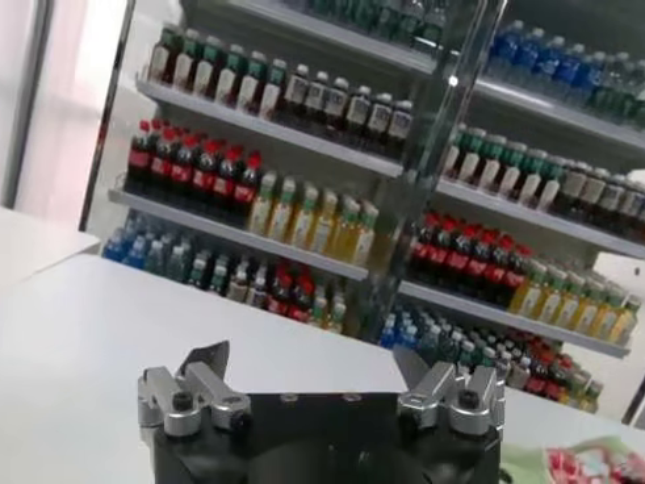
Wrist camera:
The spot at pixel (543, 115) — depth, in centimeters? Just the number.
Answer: 150.0
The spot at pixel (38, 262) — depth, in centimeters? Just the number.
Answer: 52.9
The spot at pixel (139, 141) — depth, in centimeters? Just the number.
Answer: 136.2
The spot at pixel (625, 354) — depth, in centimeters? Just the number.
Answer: 161.5
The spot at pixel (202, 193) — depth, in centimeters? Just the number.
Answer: 140.6
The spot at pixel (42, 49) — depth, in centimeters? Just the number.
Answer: 182.1
